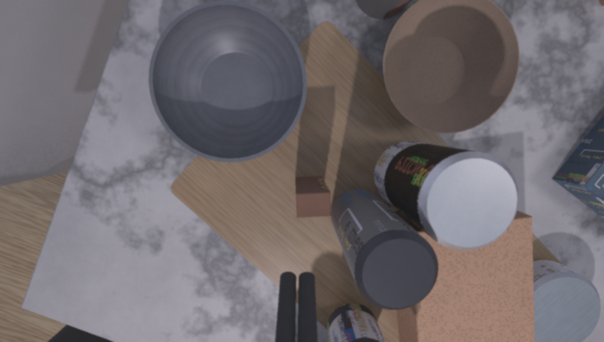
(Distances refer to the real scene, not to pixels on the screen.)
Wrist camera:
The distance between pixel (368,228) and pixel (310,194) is 54 millimeters.
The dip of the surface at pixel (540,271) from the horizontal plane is 90 deg.
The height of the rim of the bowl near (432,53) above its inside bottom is 37 millimeters.
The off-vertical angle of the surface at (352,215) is 0 deg.
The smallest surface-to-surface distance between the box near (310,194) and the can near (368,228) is 13 millimeters.
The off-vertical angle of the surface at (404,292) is 90 deg.
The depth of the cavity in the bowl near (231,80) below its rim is 38 millimeters.
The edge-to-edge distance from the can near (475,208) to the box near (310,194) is 52 millimeters.
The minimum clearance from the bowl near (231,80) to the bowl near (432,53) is 63 millimeters.
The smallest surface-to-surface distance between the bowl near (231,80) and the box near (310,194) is 36 millimeters.
